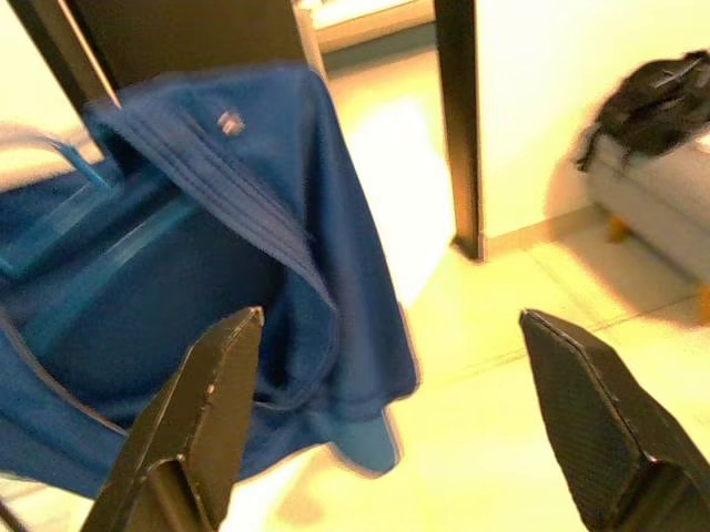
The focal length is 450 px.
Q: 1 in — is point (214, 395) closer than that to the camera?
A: no
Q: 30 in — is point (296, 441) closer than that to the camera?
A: yes
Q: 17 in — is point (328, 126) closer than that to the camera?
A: yes
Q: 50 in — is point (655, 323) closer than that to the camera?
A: yes
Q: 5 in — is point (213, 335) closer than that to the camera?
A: yes
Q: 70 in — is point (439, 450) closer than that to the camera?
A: yes
